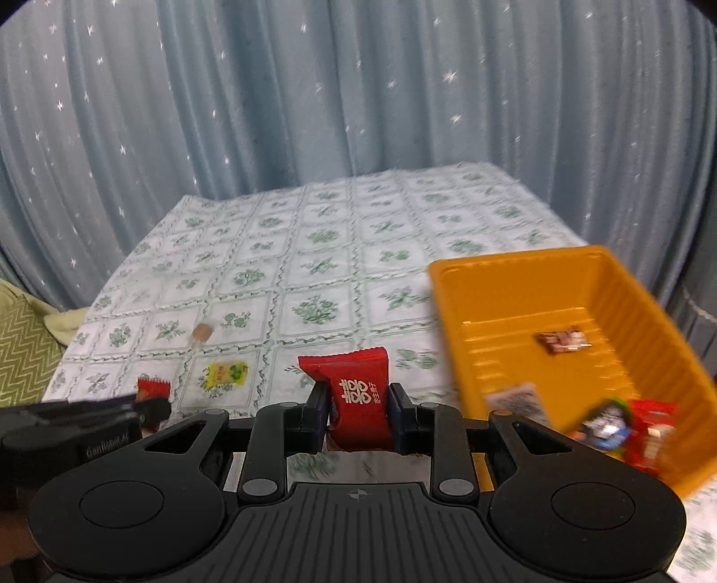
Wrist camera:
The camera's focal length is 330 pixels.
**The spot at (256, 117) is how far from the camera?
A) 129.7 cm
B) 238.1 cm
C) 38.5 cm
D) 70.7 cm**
D

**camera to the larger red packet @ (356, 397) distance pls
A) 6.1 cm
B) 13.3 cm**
B

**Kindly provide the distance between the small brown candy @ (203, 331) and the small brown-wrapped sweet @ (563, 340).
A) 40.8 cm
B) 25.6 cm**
A

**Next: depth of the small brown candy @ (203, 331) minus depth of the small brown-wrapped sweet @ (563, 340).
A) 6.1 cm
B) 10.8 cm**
B

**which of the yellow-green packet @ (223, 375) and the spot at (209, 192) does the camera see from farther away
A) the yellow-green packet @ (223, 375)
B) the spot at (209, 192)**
B

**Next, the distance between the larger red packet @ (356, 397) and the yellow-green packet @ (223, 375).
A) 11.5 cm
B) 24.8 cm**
B

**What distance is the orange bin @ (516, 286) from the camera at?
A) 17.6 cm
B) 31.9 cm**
B

